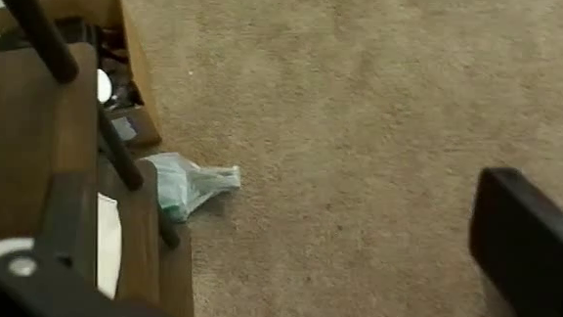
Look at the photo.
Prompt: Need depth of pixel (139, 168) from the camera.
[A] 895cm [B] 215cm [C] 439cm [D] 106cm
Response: [D]

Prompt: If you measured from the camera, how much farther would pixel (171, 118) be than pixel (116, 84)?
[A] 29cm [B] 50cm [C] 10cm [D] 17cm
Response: [A]

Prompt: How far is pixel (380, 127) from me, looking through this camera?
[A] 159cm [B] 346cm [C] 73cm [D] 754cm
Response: [A]

